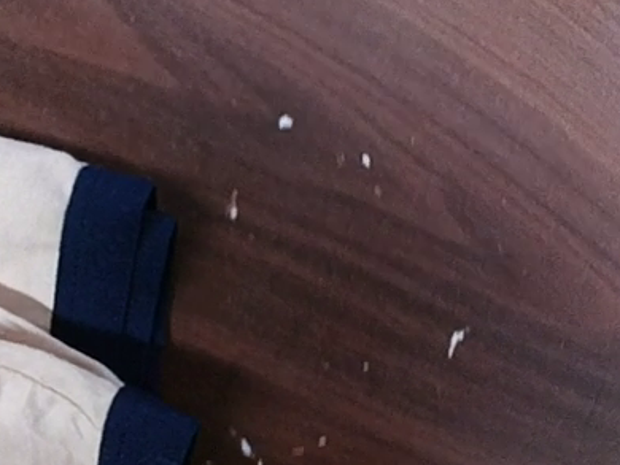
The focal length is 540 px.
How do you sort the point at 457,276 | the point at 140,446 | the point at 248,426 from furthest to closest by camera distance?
the point at 457,276
the point at 248,426
the point at 140,446

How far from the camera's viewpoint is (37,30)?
0.118m

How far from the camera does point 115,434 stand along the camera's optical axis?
0.086 metres

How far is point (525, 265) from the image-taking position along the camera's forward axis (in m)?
0.136

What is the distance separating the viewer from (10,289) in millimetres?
95

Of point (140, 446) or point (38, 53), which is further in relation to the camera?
point (38, 53)

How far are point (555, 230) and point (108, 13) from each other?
0.436 ft

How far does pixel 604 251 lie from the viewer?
0.477 ft

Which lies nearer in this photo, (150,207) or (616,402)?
(150,207)

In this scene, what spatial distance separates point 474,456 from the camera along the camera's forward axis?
0.395ft

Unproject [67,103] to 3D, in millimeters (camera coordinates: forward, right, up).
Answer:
(116, -56, 31)

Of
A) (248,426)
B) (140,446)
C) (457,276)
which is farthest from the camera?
(457,276)

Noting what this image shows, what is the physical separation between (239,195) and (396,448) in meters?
0.068

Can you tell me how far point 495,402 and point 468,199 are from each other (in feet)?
0.172

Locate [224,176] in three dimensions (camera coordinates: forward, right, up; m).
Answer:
(0.121, -0.019, 0.013)

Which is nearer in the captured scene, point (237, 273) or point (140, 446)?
point (140, 446)

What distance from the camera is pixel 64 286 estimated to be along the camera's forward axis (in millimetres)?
97

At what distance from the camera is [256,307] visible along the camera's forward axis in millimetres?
116

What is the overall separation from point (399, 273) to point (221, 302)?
42 mm

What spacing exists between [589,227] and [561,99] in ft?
0.137

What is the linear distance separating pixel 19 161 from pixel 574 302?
14.3cm

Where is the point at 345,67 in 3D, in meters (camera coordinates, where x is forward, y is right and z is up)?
(0.136, 0.009, 0.043)

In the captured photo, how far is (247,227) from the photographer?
0.119 meters
